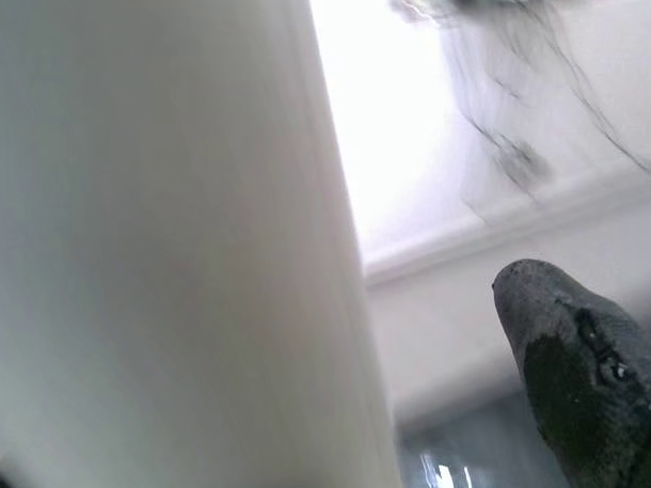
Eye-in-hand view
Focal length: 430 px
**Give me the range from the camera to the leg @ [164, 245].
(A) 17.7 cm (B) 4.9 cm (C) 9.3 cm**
C

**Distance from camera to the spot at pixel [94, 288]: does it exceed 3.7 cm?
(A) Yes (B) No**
A

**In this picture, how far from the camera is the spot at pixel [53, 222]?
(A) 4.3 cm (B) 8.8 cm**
B

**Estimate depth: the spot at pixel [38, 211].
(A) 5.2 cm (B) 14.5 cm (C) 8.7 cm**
C

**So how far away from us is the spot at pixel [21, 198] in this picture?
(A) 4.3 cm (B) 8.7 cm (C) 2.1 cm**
B

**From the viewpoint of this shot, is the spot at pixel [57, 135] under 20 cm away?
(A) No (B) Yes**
B

